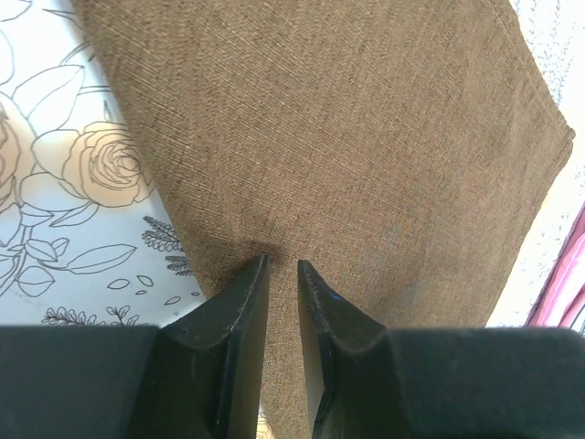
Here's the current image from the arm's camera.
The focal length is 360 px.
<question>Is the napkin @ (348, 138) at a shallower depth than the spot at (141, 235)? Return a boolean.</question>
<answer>False</answer>
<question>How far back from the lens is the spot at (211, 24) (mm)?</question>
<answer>~109 millimetres</answer>
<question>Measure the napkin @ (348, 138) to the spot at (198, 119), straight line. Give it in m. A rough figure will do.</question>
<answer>~0.07 metres</answer>
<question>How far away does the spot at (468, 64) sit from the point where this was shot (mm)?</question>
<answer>~191 millimetres</answer>
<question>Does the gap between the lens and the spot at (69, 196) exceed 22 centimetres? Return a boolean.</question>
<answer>False</answer>
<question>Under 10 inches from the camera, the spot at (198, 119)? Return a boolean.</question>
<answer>True</answer>
